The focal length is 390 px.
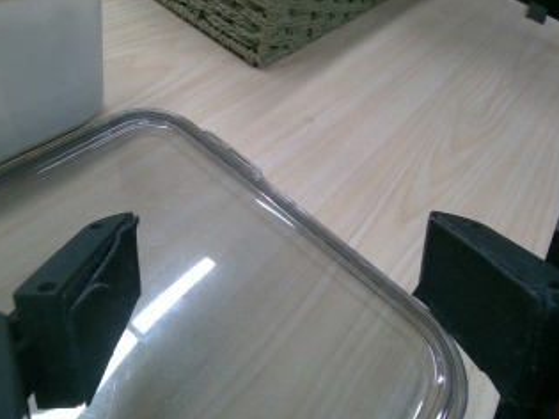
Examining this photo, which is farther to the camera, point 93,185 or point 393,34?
point 393,34

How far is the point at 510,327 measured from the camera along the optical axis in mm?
73

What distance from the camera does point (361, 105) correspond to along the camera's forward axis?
0.263 meters

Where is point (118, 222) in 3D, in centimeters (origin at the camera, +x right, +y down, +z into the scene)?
(-3.7, 0.3, 8.5)

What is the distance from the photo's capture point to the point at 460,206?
230 millimetres

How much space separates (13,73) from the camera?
0.442 feet

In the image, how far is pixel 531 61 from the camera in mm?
374

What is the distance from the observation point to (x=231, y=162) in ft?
0.651

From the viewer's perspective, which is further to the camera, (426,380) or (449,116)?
(449,116)

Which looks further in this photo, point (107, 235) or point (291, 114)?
point (291, 114)

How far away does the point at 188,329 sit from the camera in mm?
144

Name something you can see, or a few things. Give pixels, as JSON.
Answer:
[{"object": "clear lid", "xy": [293, 290]}]

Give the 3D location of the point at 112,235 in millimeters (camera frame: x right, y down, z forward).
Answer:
(-36, 6, 80)

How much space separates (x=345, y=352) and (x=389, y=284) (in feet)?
0.134

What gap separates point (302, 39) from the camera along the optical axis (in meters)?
0.278

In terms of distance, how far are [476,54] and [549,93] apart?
0.067m

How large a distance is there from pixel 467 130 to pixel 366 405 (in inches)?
8.21

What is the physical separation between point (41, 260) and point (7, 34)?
0.271 feet
